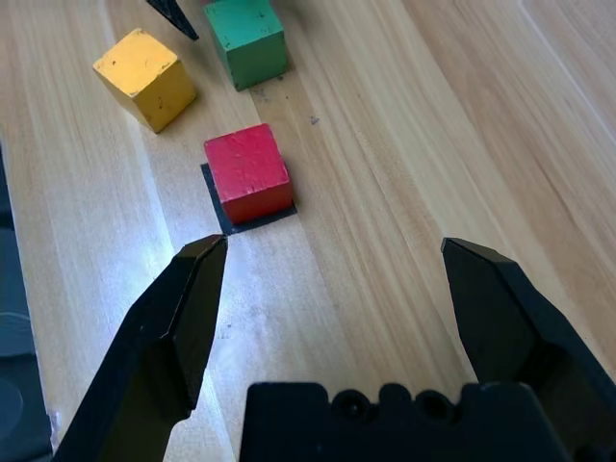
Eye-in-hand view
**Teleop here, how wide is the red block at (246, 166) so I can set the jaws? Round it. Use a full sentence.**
Edge to edge, the red block at (246, 166) spans 4 centimetres.

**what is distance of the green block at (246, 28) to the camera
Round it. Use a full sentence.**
By my estimate, the green block at (246, 28) is 24 centimetres from the camera.

